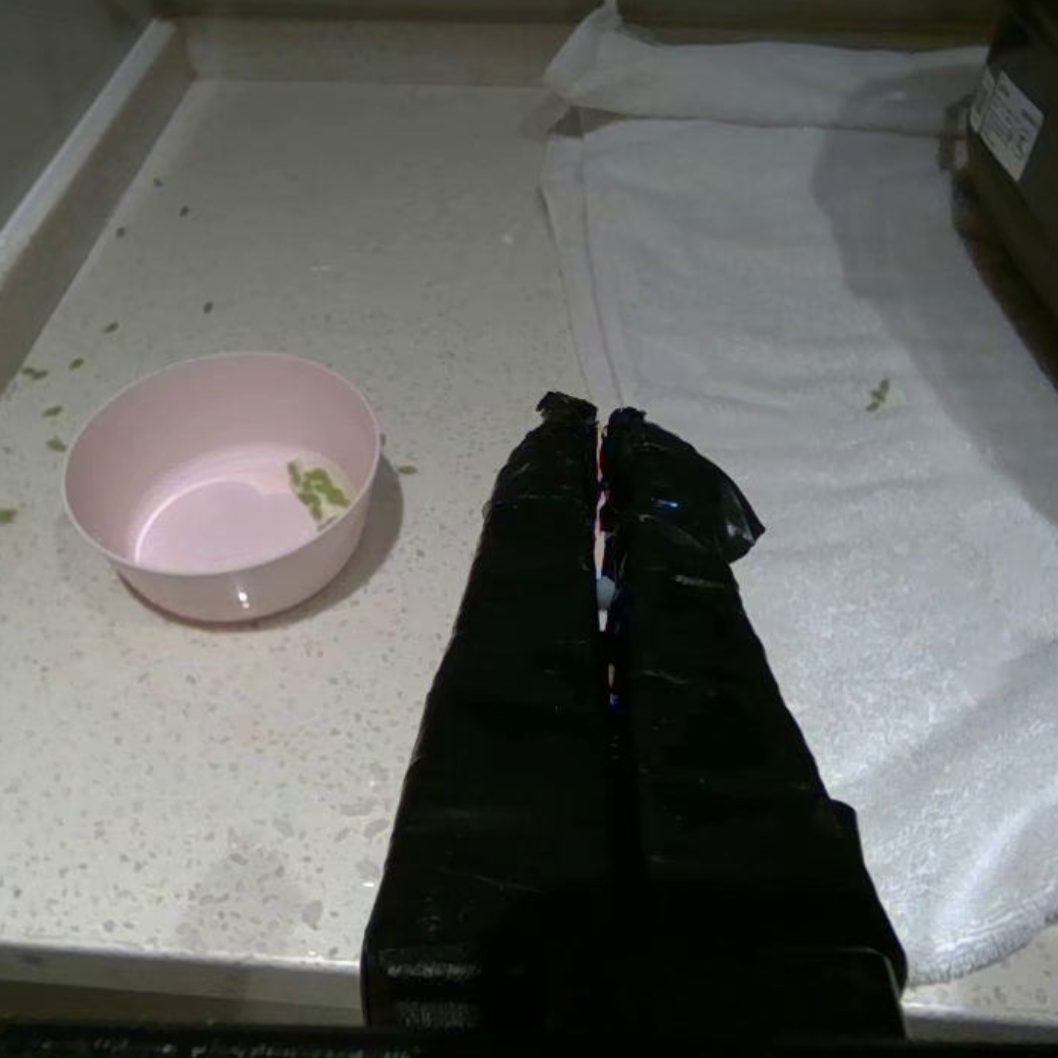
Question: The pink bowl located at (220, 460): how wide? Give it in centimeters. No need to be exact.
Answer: I'd say 11 cm.

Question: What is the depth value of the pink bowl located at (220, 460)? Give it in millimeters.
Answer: Close to 422 mm.

